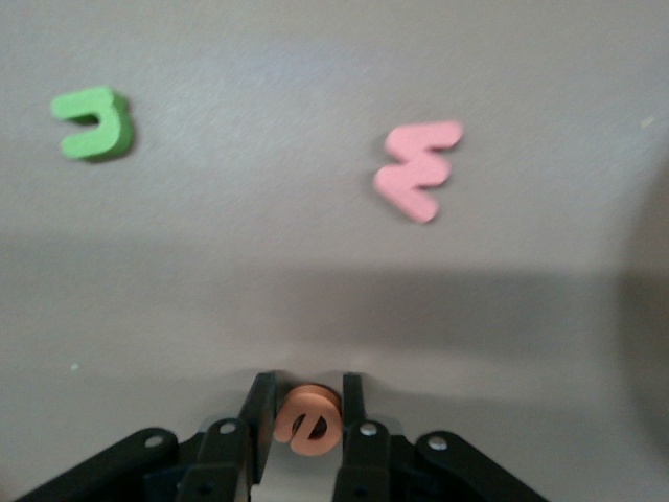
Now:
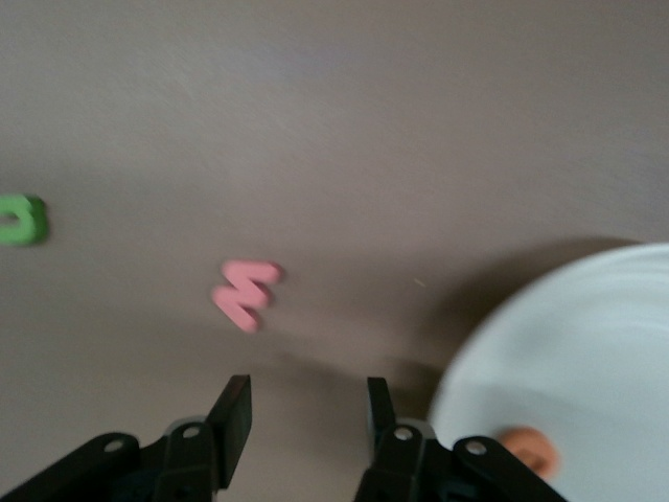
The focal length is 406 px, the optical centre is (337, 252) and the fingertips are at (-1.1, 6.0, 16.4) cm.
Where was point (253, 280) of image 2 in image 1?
[432, 147]
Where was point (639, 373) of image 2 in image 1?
out of view
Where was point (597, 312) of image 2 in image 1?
out of view
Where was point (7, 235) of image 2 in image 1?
[88, 145]
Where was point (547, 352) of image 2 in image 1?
out of view
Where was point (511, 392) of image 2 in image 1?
out of view
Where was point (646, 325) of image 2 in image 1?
out of view
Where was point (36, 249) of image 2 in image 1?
[119, 162]
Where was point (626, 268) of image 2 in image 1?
out of view
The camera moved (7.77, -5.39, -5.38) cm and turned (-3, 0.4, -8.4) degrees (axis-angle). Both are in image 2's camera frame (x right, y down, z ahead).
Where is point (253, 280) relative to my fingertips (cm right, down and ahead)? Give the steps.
Match in image 1: (432, 147)
Lens distortion: small
Corrected for the turn = (432, 147) rotated by (3, -0.4, 8.4) degrees = (446, 139)
Shift in x = 446 - 253 = 193 px
Pixels from centre = 446 - 337 = 109 px
Depth = (focal length * move right - pixels from centre * move ahead) / shift = (406 * 7.77 - 109 * (-5.38)) / 193 = (3154.62 - (-586.42)) / 193 = 3741.04 / 193 = 19.4 cm
Right of the camera = (x - centre x) * depth / focal length = (253 - 337) * 19.4 / 406 = -4.0 cm
Down from the camera = (y - centre y) * depth / focal length = (280 - 252) * 19.4 / 406 = 1.3 cm
From the fingertips = (right, down, depth) - fingertips = (-4.0, 1.3, 19.4) - (-1.1, 6.0, 16.4) = (-2.9, -4.7, 3.0) cm
Would closing now pinch that exact spot? no
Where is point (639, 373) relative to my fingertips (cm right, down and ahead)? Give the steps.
Match in image 1: out of view, so can't triangulate
Estimated depth ≈ 18.8 cm
Right of the camera ≈ 14.2 cm
Down from the camera ≈ 5.7 cm
From the fingertips = (right, down, depth) - fingertips = (14.2, 5.7, 18.8) - (-1.1, 6.0, 16.4) = (15.3, -0.3, 2.4) cm
Would closing now pinch that exact spot? no
